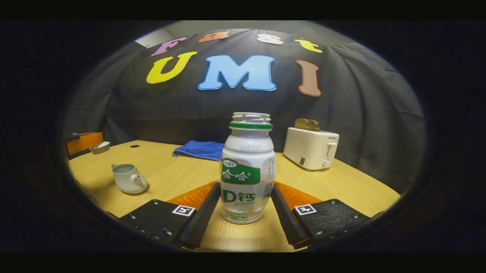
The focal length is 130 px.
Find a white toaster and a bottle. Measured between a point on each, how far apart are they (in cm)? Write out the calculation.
White toaster: at (311, 146), depth ≈ 34.7 cm
Bottle: at (248, 163), depth ≈ 10.9 cm
Difference in the image plane ≈ 21.7 cm
Depth difference = 34.7 − 10.9 = 23.8 cm
Straight-line distance = √(difference in the image plane² + depth difference²) = √(21.7² + 23.8²) = 32.2 cm
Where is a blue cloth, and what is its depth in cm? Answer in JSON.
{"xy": [203, 150], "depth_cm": 47.3}
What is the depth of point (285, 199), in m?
0.103
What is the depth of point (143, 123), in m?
0.597
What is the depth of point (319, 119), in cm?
53.2
